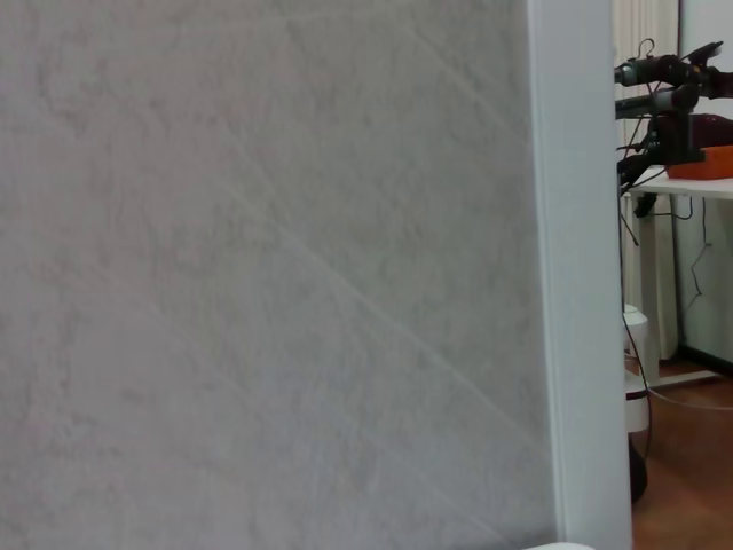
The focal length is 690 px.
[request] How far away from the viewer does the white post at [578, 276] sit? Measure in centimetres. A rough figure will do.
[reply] 51
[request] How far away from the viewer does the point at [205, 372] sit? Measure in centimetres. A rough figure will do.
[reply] 47
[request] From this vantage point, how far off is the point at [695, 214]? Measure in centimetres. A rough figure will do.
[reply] 264
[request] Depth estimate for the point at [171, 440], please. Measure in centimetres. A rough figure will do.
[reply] 48
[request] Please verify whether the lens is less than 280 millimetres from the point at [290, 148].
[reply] no
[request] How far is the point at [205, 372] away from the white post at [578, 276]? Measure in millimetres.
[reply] 274
